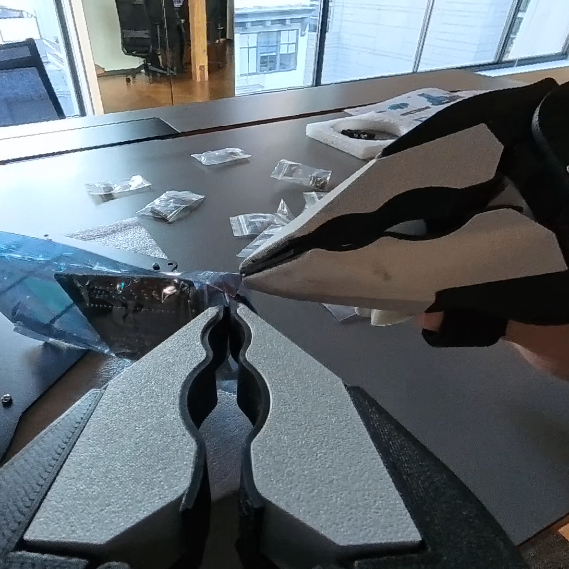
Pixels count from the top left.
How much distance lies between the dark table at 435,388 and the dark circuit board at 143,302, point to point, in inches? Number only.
6.6
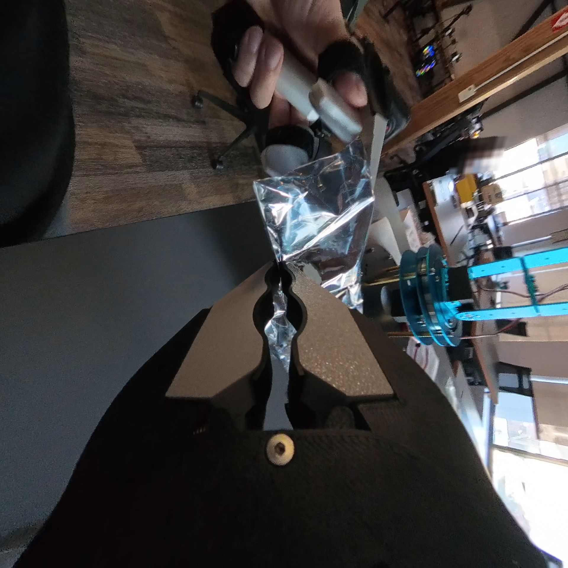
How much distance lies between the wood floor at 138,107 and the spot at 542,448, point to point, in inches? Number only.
212.9
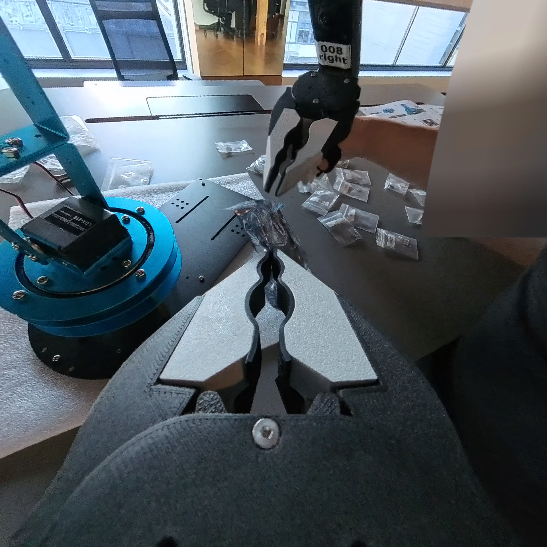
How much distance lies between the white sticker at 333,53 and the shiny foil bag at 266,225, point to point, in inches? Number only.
9.0
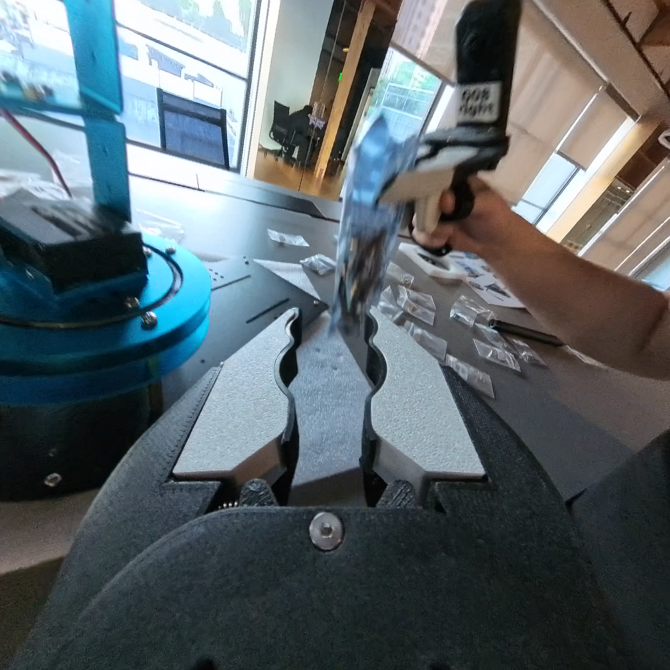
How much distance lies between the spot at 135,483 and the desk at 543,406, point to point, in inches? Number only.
16.2
